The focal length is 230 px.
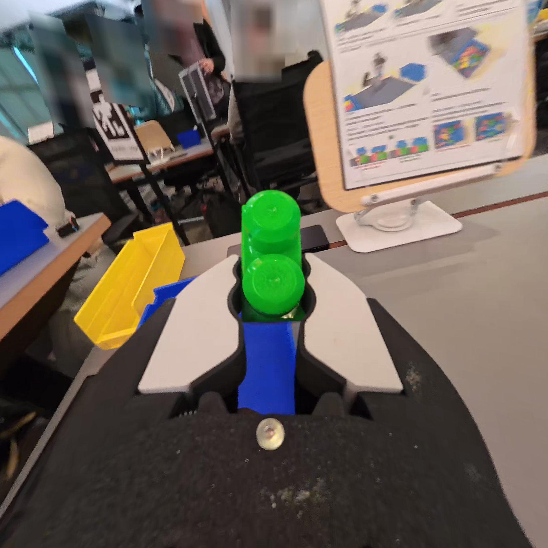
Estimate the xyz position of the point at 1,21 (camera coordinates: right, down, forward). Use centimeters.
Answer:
(-398.4, -369.2, 335.9)

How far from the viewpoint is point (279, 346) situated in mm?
368

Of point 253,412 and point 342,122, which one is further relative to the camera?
point 342,122

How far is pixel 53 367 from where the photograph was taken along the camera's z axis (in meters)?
0.477

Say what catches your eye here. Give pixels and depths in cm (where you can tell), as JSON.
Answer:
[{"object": "blue bin", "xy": [267, 367], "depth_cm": 34.6}, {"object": "green two-stud block", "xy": [271, 252]}, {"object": "yellow bin", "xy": [130, 284], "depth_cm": 51.8}, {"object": "table", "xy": [430, 296], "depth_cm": 37.0}]

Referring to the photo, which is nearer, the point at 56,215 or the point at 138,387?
the point at 138,387

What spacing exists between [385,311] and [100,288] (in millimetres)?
510

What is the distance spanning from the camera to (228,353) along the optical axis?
7.1 cm

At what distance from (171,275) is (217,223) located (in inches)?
62.31

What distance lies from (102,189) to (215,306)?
143.6 centimetres

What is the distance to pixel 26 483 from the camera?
0.301 metres

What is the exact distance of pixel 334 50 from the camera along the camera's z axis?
35.7cm

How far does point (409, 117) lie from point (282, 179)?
1.331 meters

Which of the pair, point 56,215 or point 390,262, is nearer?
point 390,262

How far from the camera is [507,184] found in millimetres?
541

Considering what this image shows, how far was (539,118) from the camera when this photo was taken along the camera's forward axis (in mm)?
2144

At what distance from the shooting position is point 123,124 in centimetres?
82.2

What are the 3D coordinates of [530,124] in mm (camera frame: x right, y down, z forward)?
(405, -235, 363)
